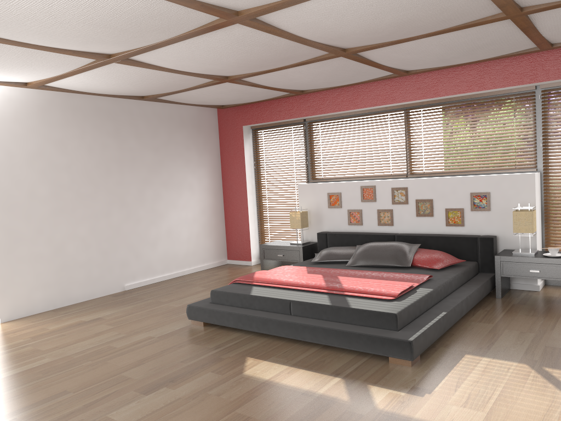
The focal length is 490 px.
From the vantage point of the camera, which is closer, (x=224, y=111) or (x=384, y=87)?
(x=384, y=87)

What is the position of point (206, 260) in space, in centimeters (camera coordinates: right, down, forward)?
(-112, 75, 730)

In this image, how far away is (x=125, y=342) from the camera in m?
4.11

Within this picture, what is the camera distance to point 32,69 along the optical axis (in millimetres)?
4058

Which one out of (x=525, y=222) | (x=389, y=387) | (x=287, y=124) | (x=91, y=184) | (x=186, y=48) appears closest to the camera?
(x=389, y=387)

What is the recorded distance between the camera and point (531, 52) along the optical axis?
4.66 m

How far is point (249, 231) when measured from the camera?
7.35m

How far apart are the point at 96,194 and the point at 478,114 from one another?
14.9 ft

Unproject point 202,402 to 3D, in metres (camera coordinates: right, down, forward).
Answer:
(-0.47, 1.15, 2.92)

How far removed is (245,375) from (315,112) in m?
4.05

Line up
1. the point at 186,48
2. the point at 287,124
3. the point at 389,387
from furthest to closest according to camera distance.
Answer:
1. the point at 287,124
2. the point at 186,48
3. the point at 389,387

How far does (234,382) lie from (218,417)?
1.49 feet

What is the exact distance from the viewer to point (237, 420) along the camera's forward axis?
2673 mm

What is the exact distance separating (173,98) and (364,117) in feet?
7.99

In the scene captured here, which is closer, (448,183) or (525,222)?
(525,222)

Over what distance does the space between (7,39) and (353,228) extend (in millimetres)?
4220

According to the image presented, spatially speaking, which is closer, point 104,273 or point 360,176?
point 104,273

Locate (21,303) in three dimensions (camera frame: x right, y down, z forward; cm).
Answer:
(-274, 99, 513)

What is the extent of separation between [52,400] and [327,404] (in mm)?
1729

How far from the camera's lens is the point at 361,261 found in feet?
17.0

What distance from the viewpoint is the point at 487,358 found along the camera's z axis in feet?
10.9

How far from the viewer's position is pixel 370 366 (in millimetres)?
3304

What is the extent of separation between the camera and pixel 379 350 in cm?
335
